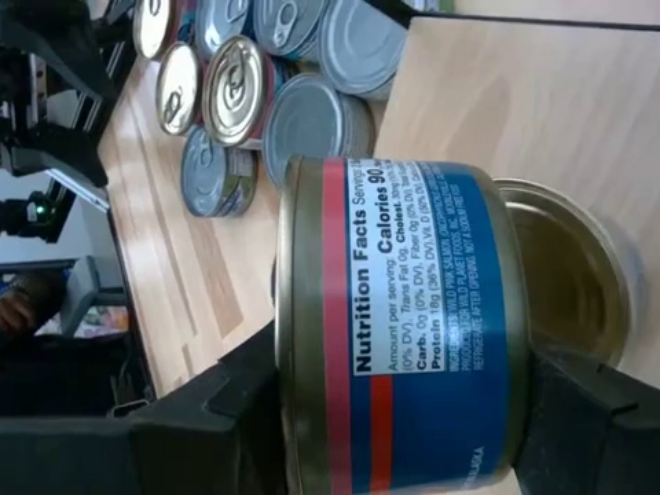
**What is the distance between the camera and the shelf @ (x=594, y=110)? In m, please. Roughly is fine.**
0.17 m

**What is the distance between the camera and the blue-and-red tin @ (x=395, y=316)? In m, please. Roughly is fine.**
0.07 m

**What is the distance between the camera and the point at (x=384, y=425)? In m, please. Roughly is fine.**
0.08 m

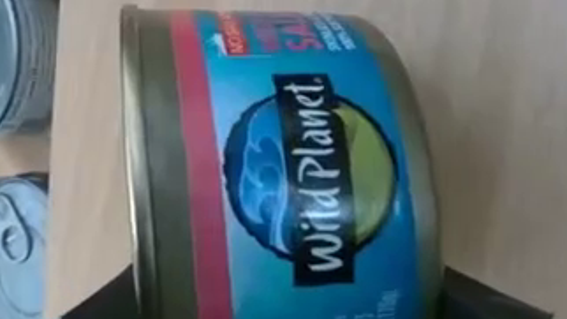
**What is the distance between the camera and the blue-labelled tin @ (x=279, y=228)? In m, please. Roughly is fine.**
0.08 m

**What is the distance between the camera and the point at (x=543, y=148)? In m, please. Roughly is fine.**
0.14 m

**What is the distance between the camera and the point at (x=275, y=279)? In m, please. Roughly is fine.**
0.08 m

